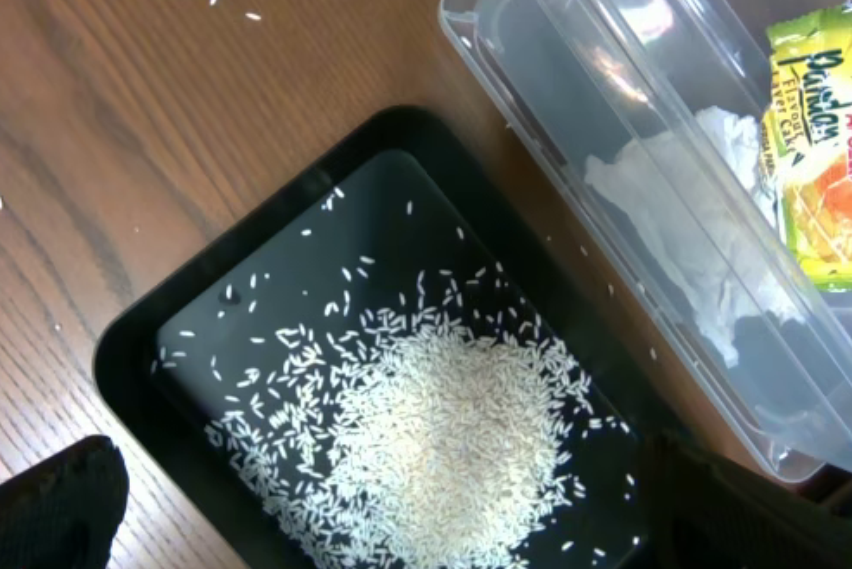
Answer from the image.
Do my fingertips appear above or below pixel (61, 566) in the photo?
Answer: Above
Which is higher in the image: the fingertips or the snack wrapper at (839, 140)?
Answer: The snack wrapper at (839, 140)
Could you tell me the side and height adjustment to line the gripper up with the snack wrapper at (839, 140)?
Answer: Right by 214 millimetres, up by 11 millimetres
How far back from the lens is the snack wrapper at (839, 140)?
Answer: 256 millimetres
